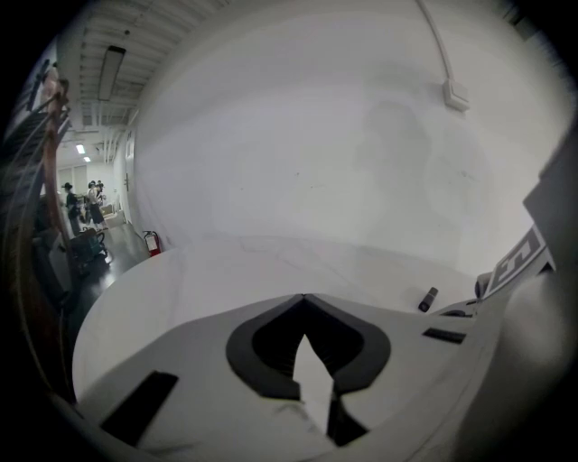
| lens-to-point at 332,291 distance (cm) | 25.3 |
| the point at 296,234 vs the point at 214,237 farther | point at 214,237 |
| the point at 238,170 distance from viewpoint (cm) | 48.8 |
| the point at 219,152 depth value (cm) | 49.3 |
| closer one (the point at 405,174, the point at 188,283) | point at 188,283 |
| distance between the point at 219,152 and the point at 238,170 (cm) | 14.0 |
